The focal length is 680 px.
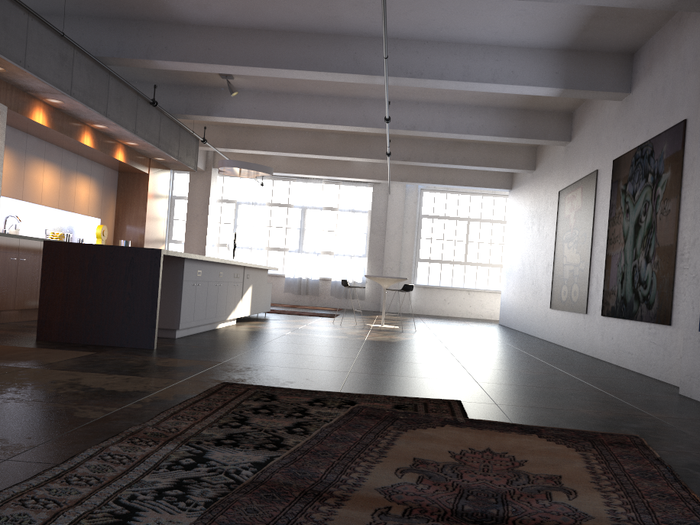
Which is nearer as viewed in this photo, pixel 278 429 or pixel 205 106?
pixel 278 429

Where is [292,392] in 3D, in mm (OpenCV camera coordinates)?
(-384, 869, 4514)

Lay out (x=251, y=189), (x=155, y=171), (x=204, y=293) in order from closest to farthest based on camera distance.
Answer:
(x=204, y=293) → (x=155, y=171) → (x=251, y=189)

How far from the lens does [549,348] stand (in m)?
10.1

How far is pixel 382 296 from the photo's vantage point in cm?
1997

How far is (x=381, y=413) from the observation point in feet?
12.8

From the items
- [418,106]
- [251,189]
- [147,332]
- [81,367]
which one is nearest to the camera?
[81,367]

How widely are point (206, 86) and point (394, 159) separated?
14.5 ft

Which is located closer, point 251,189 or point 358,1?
point 358,1

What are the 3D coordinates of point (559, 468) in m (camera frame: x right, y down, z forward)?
(0.92, 0.90, 2.89)

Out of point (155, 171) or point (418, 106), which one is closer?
point (418, 106)

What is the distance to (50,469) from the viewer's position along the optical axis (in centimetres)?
245

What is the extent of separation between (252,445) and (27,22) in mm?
6099

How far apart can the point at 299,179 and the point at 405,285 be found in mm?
9375

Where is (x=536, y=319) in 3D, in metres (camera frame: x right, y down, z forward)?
(3.65, 1.10, 13.03)

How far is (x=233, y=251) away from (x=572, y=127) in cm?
966

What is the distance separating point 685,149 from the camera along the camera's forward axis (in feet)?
22.2

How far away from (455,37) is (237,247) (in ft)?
42.2

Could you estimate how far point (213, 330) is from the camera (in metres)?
9.14

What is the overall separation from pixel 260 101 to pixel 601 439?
9.54 meters

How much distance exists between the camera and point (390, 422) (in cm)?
368

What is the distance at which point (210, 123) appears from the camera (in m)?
14.8

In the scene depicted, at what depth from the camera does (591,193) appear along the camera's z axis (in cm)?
1000
